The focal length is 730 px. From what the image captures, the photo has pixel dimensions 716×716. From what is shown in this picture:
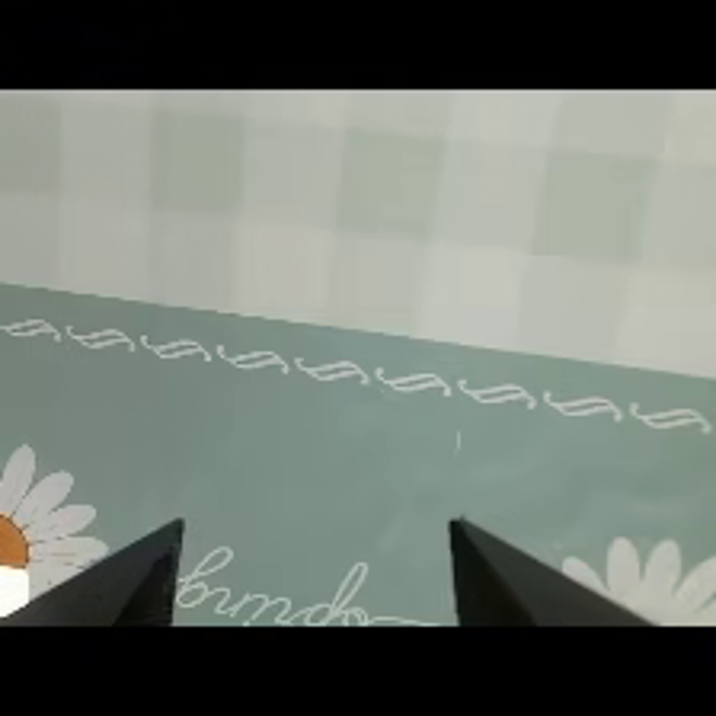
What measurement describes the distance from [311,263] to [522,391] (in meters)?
0.10

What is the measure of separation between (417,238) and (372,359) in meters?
0.06

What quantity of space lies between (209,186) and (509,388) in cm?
15.3

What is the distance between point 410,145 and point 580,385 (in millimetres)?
121

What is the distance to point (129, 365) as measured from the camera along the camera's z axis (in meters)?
0.34

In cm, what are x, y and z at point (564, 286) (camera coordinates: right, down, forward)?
(10.3, -4.6, 29.7)

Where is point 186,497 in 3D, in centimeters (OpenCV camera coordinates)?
(-5.9, 4.7, 35.0)

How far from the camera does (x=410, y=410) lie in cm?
32.1

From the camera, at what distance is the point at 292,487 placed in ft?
1.12

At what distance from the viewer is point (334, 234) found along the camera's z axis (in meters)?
0.30

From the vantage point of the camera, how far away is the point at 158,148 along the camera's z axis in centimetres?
30.5

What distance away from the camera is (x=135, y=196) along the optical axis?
31.2cm

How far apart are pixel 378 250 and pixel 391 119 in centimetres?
5.1

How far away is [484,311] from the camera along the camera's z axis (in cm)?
30.5

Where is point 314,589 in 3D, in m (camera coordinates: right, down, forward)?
(0.002, 0.092, 0.353)

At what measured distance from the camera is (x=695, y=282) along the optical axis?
0.948 feet

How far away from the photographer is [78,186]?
31.5 centimetres

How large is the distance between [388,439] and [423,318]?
57 millimetres
